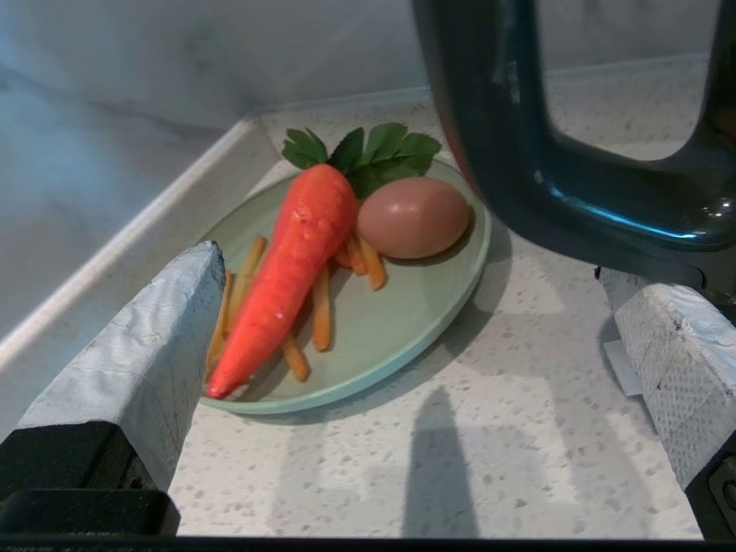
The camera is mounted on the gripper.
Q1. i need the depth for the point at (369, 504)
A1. 7.3 in.

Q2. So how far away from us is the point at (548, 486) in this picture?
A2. 6.6 in.

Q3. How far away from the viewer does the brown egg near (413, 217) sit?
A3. 10.5 in.

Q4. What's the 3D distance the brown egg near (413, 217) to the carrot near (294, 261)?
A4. 2.7 in.

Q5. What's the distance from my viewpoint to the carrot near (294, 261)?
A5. 10.5 in.

